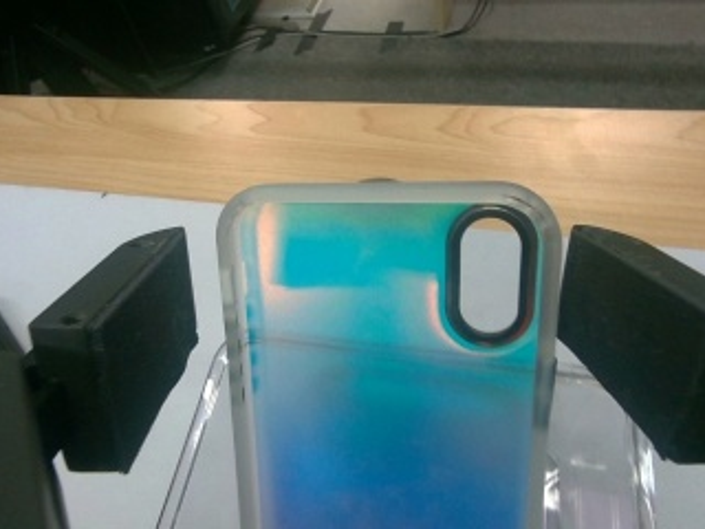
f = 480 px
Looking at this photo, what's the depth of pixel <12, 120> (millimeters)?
371 mm

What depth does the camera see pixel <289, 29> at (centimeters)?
157.8 cm

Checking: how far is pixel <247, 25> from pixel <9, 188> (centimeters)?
155.9 cm

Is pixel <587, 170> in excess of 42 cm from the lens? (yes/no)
no

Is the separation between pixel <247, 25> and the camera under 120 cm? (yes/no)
no

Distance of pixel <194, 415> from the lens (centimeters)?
19.4 cm

